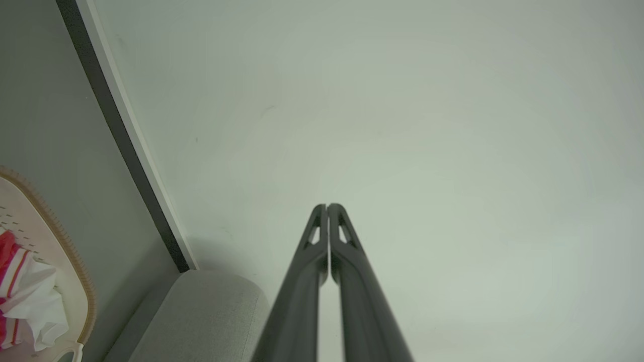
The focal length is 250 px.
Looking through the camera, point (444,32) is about 44 cm away.
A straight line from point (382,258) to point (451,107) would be 47 cm long.
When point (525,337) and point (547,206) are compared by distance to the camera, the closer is point (547,206).
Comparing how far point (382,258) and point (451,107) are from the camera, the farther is point (382,258).
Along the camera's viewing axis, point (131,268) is 63 cm out.
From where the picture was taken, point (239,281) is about 66 cm away.
